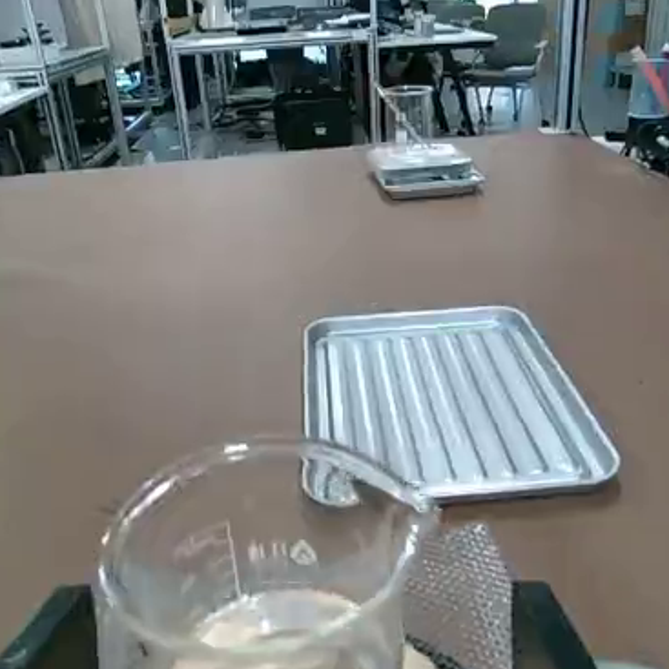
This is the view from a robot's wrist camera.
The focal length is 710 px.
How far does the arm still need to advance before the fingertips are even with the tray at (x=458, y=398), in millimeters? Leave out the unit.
365
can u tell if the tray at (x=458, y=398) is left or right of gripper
right
